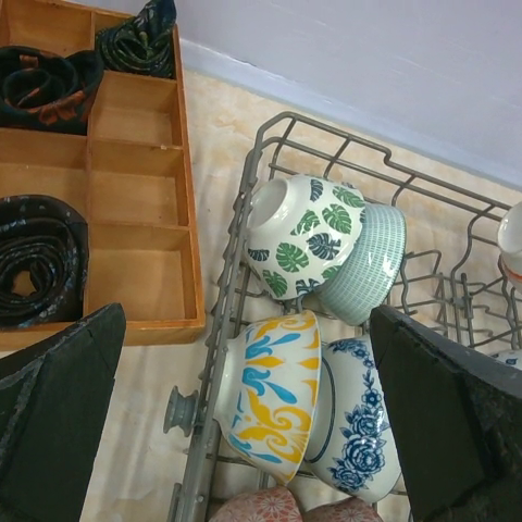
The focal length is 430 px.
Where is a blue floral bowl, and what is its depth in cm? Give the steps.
Position in the image: (359, 419)
Opposite edges: (323, 343), (361, 498)
Apparent size = √((361 − 323)² + (498 − 343)²) = 160 px
Real size ≈ 10.4 cm
Depth = focal length × real size / apparent size = 430 × 10.4 / 160 = 27.9 cm
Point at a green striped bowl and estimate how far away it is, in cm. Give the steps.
Position in the image: (372, 261)
Opposite edges: (337, 316), (399, 210)
Apparent size = √((399 − 337)² + (316 − 210)²) = 123 px
Real size ≈ 10.1 cm
Depth = focal length × real size / apparent size = 430 × 10.1 / 123 = 35.3 cm
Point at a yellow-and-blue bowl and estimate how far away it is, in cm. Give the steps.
Position in the image: (272, 392)
Opposite edges: (255, 465), (283, 317)
Apparent size = √((283 − 255)² + (465 − 317)²) = 151 px
Real size ≈ 9.5 cm
Depth = focal length × real size / apparent size = 430 × 9.5 / 151 = 27.1 cm
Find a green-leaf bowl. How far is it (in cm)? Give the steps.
Position in the image: (305, 234)
Opposite edges: (287, 300), (315, 177)
Apparent size = √((315 − 287)² + (300 − 177)²) = 126 px
Real size ≈ 10.1 cm
Depth = focal length × real size / apparent size = 430 × 10.1 / 126 = 34.5 cm
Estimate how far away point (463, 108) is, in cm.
54.2
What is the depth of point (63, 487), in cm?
10.6
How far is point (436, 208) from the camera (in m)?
0.537
